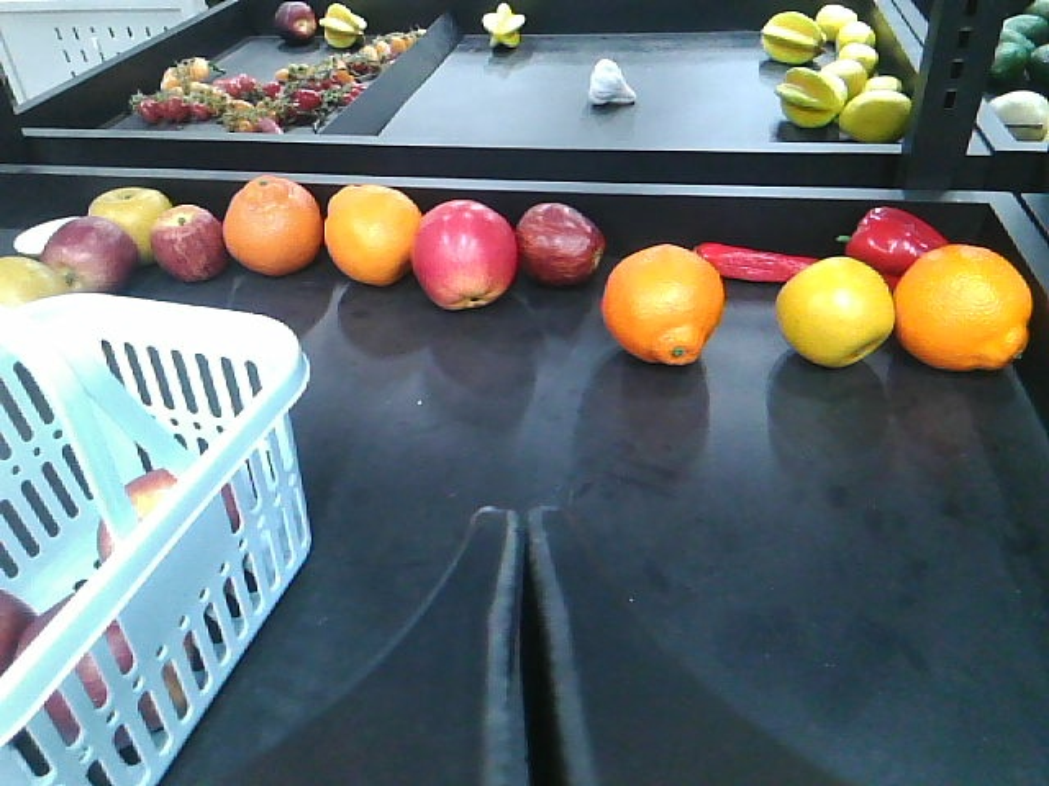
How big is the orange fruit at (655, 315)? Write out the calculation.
Real size ≈ 8.9 cm
Opposite edges: (635, 356), (688, 251)
Size in pixels = √((688 − 635)² + (356 − 251)²) = 118 px
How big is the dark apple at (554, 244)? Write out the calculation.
Real size ≈ 7.6 cm
Opposite edges: (518, 244), (603, 244)
Size in pixels = 603 − 518 = 85 px
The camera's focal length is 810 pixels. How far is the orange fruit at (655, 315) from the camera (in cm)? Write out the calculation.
Depth = focal length × real size ÷ size in pixels = 810 × 8.9 ÷ 118 = 61.1 cm
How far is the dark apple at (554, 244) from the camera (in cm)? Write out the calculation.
Depth = focal length × real size ÷ size in pixels = 810 × 7.6 ÷ 85 = 72.4 cm
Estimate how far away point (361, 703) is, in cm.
7.0
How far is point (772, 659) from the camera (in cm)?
42.9
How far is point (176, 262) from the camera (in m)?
0.77
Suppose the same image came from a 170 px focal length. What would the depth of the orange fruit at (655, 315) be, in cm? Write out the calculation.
Depth = focal length × real size ÷ size in pixels = 170 × 8.9 ÷ 118 = 12.8 cm
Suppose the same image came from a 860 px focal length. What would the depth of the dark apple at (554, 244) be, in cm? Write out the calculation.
Depth = focal length × real size ÷ size in pixels = 860 × 7.6 ÷ 85 = 76.9 cm
